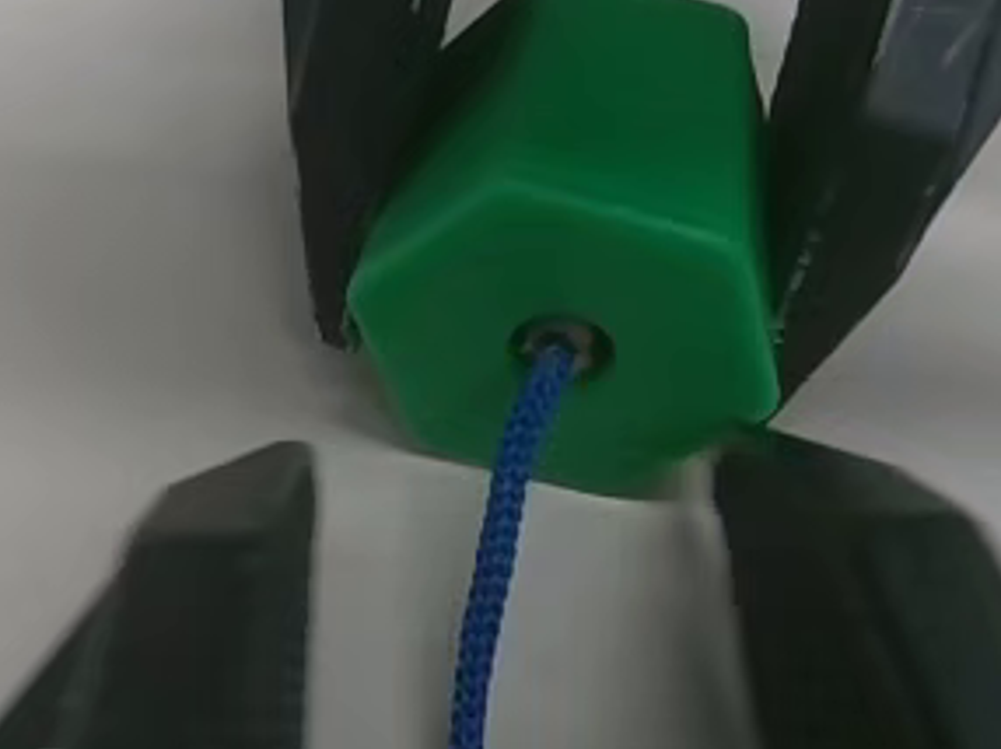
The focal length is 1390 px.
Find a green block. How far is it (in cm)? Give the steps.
Location: (582, 194)
Edges: (369, 240), (760, 220)
Span in the image = √((760 − 369)² + (240 − 220)²) = 392 px
Real span ≈ 2.7 cm
Depth = focal length × real span ÷ span in the image = 1390 × 2.7 ÷ 392 = 9.6 cm
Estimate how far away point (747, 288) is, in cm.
9.0
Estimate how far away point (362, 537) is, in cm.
10.6
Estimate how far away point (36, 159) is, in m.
0.130
